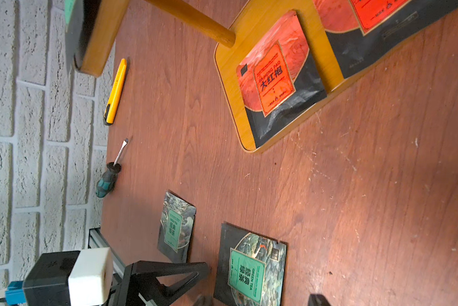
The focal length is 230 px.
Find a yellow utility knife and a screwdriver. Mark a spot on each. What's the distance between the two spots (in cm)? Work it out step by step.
Yellow utility knife: pixel (116, 92), depth ≈ 49.8 cm
Screwdriver: pixel (107, 182), depth ≈ 50.2 cm
Difference across the image ≈ 18.3 cm
Depth difference = 50.2 - 49.8 = 0.4 cm
Straight-line distance = √(difference across the image² + depth difference²) = √(18.3² + 0.4²) = 18.3 cm
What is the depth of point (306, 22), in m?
0.19
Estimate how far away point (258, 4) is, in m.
0.23
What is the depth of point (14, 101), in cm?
49.6
